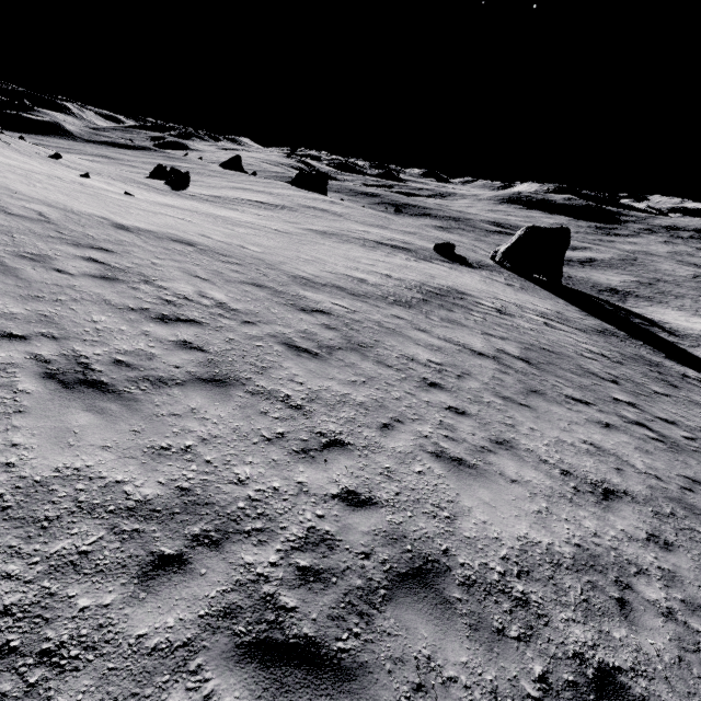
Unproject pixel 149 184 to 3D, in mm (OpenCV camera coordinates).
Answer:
(-21468, -17724, 37438)

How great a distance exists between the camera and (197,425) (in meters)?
4.93

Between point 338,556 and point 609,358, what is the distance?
19.7m

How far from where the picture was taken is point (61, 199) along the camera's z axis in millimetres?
12594

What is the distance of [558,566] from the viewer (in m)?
5.05

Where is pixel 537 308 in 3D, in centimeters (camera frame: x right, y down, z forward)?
(1371, -310, 2573)

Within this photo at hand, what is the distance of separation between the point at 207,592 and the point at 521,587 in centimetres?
387

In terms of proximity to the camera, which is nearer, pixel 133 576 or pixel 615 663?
pixel 133 576

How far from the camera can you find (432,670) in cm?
340

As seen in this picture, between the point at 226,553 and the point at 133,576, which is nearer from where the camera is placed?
the point at 133,576

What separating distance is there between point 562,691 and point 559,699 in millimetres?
108

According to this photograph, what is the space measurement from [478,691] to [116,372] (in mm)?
5859

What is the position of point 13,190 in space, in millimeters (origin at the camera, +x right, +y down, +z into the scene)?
(-10923, -5204, 11367)

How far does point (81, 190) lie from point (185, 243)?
27.9 feet

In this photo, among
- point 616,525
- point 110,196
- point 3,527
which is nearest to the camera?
point 3,527

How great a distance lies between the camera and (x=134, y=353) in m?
5.79

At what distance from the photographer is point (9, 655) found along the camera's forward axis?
2.43 m

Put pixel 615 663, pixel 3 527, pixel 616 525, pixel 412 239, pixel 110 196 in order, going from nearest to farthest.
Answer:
pixel 3 527
pixel 615 663
pixel 616 525
pixel 110 196
pixel 412 239

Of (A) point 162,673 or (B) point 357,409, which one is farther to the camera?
(B) point 357,409

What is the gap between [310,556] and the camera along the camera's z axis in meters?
3.90

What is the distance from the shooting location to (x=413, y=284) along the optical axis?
20141 mm

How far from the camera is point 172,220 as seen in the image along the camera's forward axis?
1647cm

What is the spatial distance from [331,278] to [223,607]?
1378 centimetres
